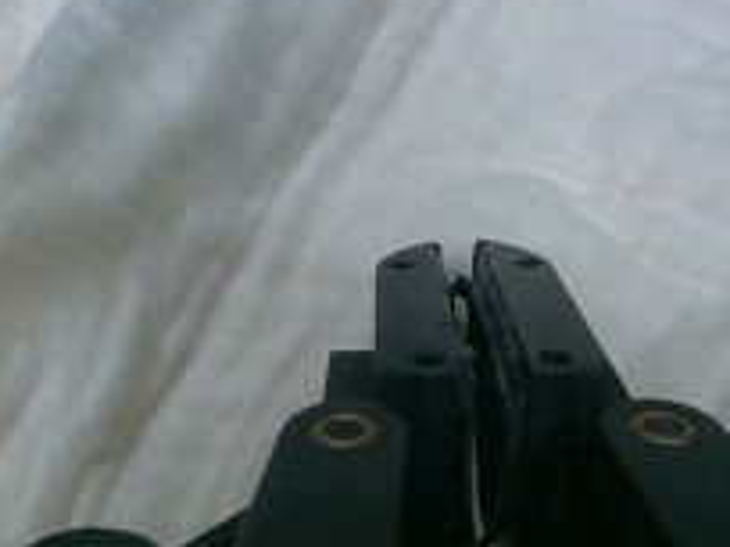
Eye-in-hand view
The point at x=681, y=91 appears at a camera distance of 4.9 inches.
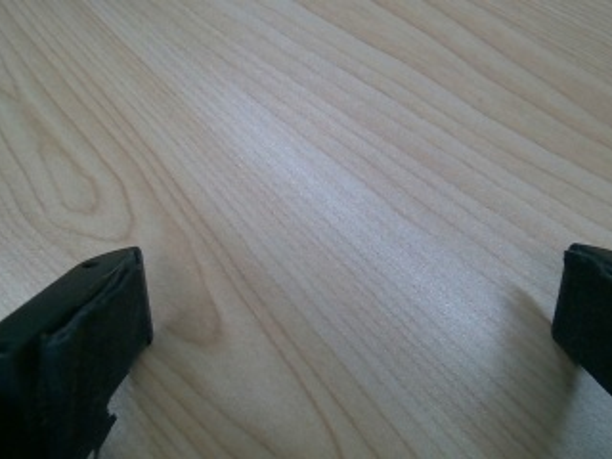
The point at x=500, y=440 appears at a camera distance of 3.3 inches.
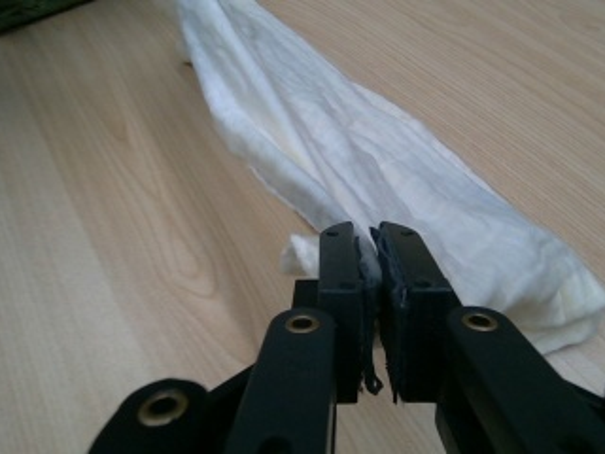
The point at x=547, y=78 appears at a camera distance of 9.6 inches.
